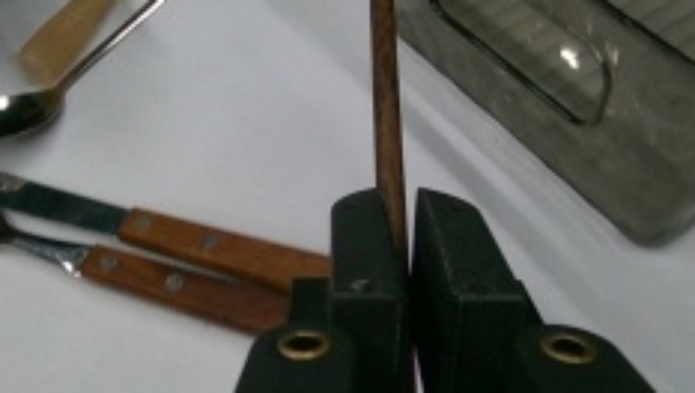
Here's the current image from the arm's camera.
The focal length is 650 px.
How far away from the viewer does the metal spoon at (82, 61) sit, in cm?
roughly 29.8 cm
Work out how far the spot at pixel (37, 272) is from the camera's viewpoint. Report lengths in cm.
roughly 23.5 cm
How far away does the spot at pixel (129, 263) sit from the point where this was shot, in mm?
roughly 221 mm
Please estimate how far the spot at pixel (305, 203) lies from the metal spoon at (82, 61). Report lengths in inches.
roughly 5.5 in
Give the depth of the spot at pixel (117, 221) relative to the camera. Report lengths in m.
roughly 0.236 m
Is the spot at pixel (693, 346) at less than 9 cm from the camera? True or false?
false
